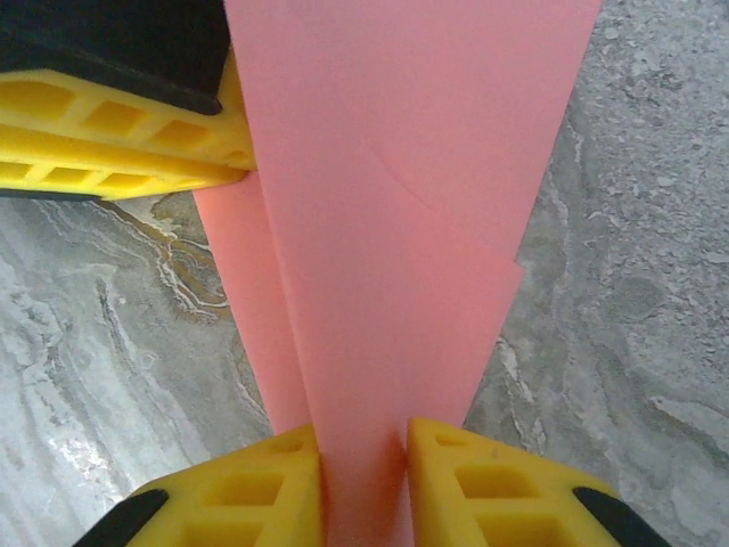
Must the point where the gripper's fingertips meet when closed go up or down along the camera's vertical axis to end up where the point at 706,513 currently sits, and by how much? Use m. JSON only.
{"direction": "down", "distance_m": 0.018}

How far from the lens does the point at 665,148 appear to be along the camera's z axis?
0.383ft

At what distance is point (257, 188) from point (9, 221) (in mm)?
69

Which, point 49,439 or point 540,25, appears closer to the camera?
point 49,439

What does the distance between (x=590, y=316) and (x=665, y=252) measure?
2.6 cm

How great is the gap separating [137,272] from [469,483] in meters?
0.09

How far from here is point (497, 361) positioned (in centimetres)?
10.7

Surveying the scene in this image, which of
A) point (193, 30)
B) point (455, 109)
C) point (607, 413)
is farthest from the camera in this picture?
point (455, 109)

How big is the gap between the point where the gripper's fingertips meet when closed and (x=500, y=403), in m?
0.03

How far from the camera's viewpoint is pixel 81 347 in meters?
0.11

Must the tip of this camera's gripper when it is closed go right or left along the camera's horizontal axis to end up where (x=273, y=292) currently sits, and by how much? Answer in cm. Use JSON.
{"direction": "left", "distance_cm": 2.4}

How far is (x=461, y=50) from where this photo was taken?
13.0 centimetres

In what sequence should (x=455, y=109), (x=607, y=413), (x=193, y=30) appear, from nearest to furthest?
(x=193, y=30) < (x=607, y=413) < (x=455, y=109)

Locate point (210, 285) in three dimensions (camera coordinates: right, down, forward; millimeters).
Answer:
(-40, 3, 113)

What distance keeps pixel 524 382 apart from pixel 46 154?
107 millimetres

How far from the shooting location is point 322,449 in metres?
0.08

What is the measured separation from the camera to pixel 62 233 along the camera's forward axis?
118mm

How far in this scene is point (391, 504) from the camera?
9.8 centimetres

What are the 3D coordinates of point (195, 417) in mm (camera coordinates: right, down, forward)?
(-41, 35, 107)

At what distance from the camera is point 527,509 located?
2.30 inches

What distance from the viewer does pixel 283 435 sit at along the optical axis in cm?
8.3

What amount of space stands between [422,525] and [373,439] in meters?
0.03

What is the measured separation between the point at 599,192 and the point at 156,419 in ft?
0.41

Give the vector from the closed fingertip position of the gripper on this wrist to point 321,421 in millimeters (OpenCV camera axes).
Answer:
(-11, -2, 8)

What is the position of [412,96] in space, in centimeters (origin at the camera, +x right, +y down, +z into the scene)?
(1.3, -5.1, 12.7)

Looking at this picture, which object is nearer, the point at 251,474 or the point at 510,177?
the point at 251,474

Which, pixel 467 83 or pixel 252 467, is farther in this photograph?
pixel 467 83
